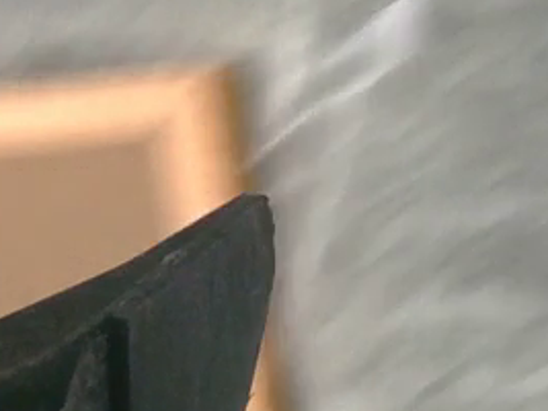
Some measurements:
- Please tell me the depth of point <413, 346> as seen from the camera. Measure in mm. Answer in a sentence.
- Point <413, 346> appears at a camera distance of 268mm.
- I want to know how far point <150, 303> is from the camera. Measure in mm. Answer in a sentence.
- Point <150, 303> has a depth from the camera of 105mm.
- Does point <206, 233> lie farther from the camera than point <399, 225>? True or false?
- False
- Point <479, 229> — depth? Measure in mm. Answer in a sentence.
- The range from the camera to point <479, 229> is 256mm.
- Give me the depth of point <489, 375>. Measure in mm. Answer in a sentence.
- From the lens, point <489, 375> is about 265mm away.
